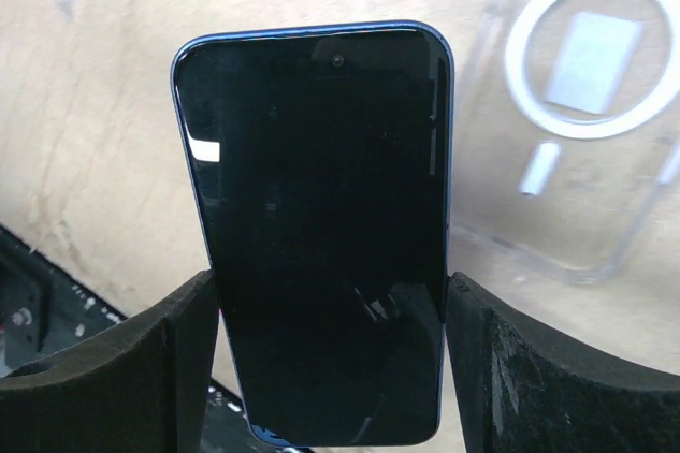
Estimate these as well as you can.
Input: Grasp planning: width of the dark phone located at (326, 227) in millimetres?
Output: about 70 mm
Input: For this image, determine the depth of the dark phone located at (326, 227). I need it in millimetres.
Output: about 133 mm
